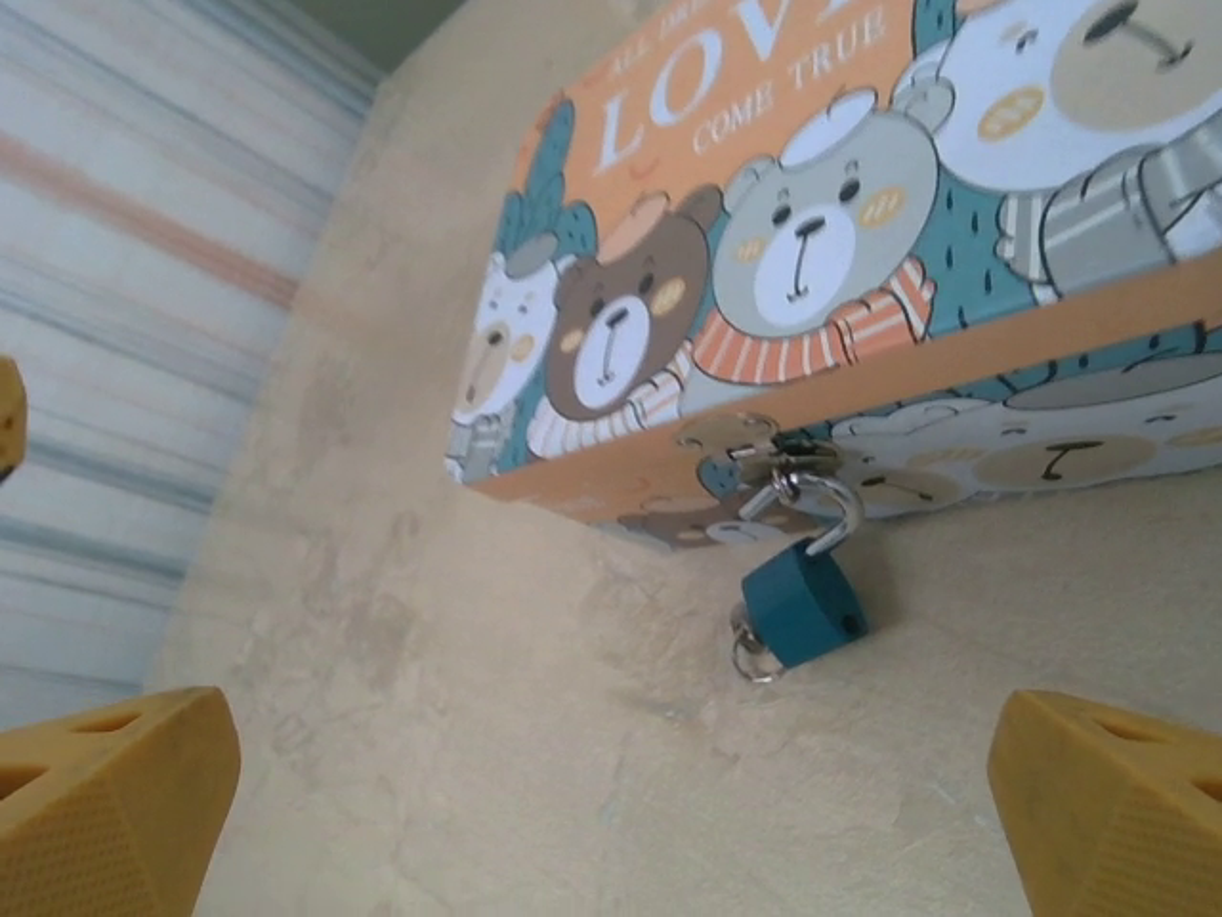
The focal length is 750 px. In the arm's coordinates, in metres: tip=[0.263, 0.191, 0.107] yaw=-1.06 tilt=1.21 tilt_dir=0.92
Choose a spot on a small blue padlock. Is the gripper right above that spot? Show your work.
Small blue padlock: pixel (802, 600)
Where the gripper would land: (955, 807)
Offset right in the picture ≈ -0.013 m
Offset up in the picture ≈ 0.042 m
Picture right, in the arm's axes = (cos(yaw), sin(yaw)) = (cos(-1.06), sin(-1.06)) = (0.489, -0.872)
Picture up, in the arm's axes = (-sin(yaw), cos(yaw)) = (0.872, 0.489)
Move = offset right × picture right + offset up × picture up = -0.013 × (0.489, -0.872) + 0.042 × (0.872, 0.489) = (0.030, 0.032) m
New position = tip + move = (0.263, 0.191) + (0.030, 0.032) = (0.293, 0.223) m
Length of the move = √(0.030² + 0.032²) = 0.044 m
Lined up (within 0.02 m)? 0.044 ≥ 0.02, so no
